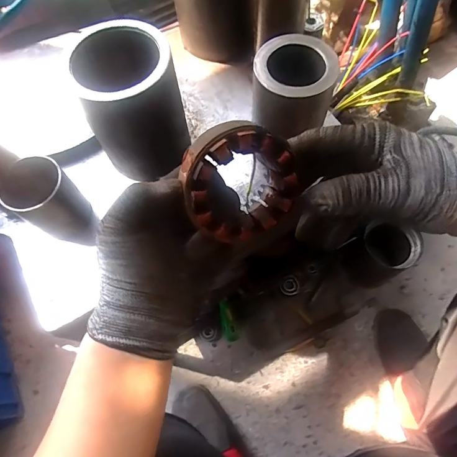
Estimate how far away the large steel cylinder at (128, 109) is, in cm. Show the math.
Edges: (109, 20), (147, 181)
Physical span ≈ 19.6 cm
Span in the image = √((147 − 109)² + (181 − 20)²) = 165 px
Focal length ≈ 350 px
Depth = focal length × physical span / span in the image = 350 × 19.6 / 165 = 41.6 cm
